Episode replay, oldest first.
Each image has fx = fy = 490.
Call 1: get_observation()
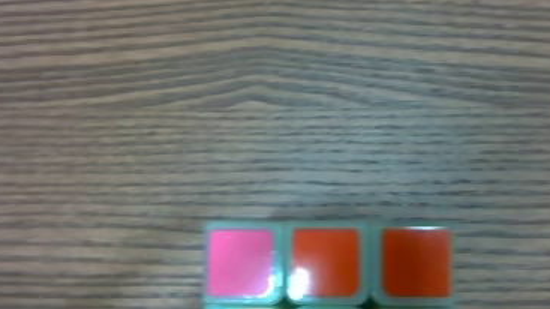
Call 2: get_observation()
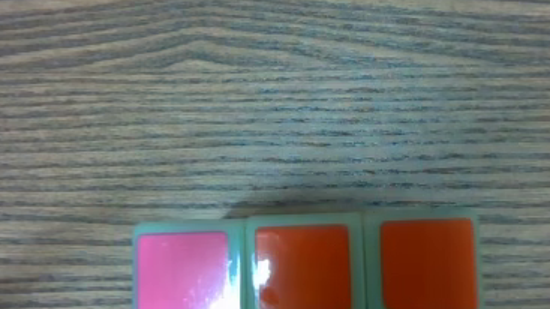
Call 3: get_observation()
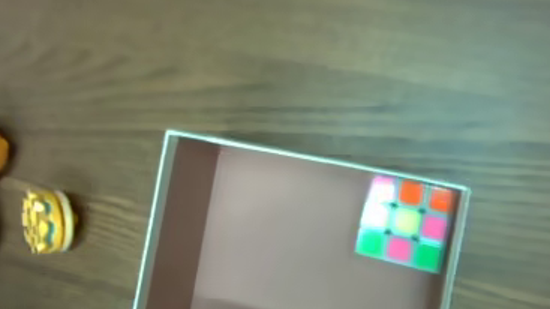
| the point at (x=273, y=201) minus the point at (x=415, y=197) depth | 8 centimeters. |
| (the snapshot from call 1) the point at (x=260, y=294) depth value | 11 centimeters. |
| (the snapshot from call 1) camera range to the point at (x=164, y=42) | 18 centimeters. |
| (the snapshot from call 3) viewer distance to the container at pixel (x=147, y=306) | 33 centimeters. |
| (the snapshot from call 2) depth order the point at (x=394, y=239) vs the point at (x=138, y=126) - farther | The point at (x=138, y=126). |
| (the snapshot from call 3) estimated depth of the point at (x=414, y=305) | 36 centimeters. |
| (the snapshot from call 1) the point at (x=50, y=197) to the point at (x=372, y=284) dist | 13 centimeters. |
